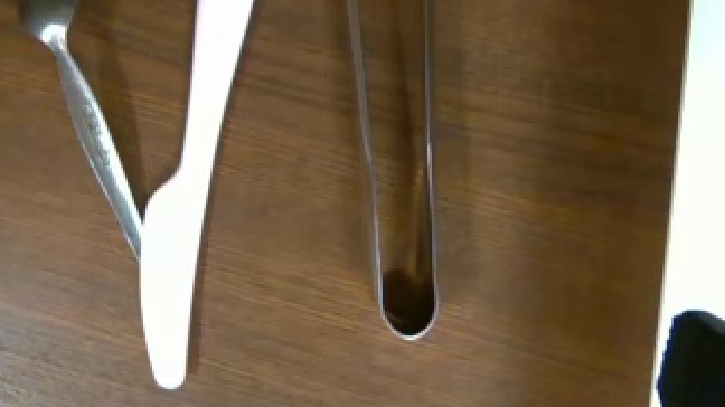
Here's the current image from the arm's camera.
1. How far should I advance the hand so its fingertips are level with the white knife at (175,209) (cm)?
Approximately 15.9 cm.
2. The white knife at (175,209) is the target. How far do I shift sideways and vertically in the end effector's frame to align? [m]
The gripper should go 0.056 m to the left and 0.087 m down.
